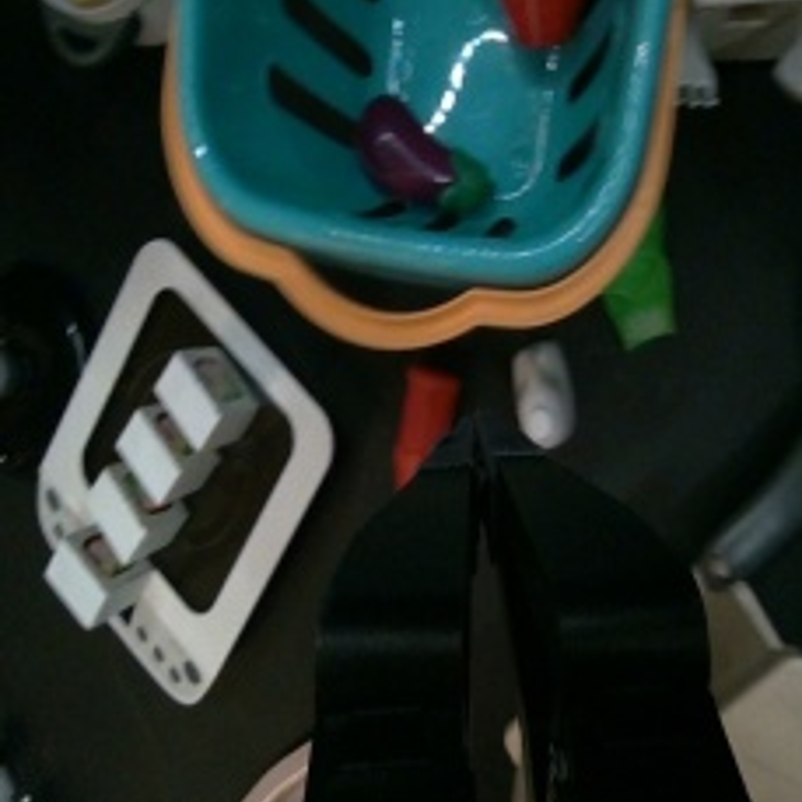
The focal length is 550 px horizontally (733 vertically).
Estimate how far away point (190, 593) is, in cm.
31.9
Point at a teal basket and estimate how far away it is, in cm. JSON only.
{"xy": [285, 40], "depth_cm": 26.0}
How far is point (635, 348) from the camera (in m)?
0.299
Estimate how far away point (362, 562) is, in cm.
8.1
